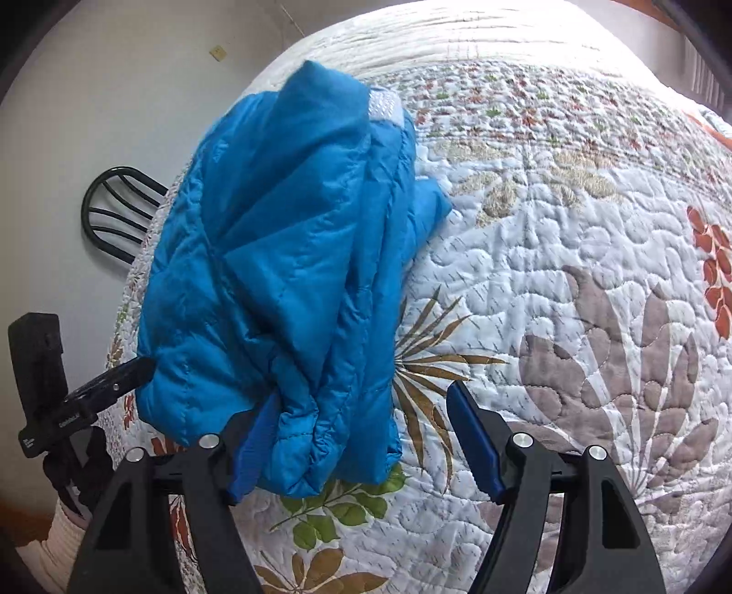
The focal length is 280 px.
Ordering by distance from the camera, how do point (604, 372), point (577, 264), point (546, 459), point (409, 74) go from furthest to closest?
point (409, 74), point (577, 264), point (604, 372), point (546, 459)

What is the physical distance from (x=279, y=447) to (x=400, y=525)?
8.8 centimetres

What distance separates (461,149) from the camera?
0.188 m

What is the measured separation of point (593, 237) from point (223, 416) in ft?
0.788

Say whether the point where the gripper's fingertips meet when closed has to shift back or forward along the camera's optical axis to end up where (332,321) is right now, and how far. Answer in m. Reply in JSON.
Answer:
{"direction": "back", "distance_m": 0.019}

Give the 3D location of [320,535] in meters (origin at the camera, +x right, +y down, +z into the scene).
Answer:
(-0.030, 0.149, 0.141)

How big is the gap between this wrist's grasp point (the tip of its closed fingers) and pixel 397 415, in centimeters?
3.4

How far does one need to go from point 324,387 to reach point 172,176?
1.286 m

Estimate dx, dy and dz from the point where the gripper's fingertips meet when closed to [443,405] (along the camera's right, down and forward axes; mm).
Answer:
(40, 14, 12)

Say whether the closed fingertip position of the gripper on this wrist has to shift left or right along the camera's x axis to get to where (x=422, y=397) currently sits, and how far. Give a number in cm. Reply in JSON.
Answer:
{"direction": "right", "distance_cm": 3.0}

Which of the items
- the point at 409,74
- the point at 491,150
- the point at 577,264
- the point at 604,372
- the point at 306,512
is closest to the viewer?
the point at 604,372

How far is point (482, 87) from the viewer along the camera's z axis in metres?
0.198

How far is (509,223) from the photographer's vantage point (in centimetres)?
15.6

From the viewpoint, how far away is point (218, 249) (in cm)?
13.3

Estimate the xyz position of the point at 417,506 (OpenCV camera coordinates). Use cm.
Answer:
(2.8, 10.7, 12.7)

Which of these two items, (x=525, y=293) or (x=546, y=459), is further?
(x=525, y=293)

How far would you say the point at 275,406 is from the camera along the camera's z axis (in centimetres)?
10.6

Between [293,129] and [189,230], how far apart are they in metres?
0.094

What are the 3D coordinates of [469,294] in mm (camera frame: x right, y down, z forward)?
(60, -10, 155)

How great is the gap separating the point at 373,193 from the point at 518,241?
9.7 centimetres

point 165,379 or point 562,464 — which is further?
point 165,379

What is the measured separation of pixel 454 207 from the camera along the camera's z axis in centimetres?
17.6

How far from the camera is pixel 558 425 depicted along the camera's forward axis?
0.110 m

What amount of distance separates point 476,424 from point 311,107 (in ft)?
0.490

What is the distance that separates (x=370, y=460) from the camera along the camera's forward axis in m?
0.121

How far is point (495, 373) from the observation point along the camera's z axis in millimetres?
135
